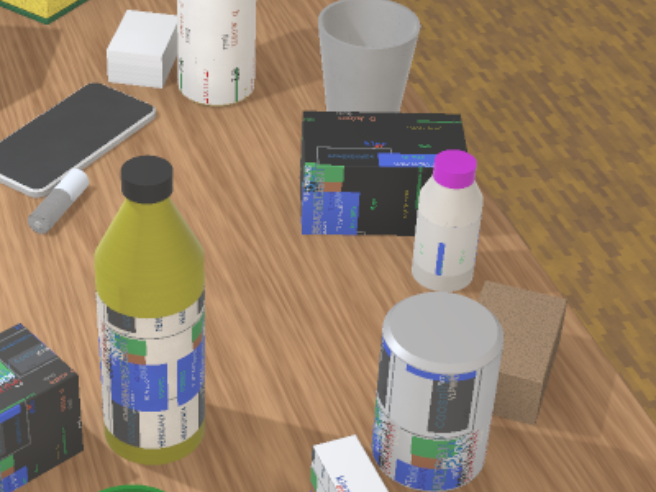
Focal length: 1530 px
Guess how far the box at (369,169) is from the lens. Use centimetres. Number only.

113.5

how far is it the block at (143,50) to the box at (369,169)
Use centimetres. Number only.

28.2

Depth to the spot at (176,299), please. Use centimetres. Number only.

89.7

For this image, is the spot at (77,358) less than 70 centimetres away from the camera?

no

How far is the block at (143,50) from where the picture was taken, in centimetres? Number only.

131.1

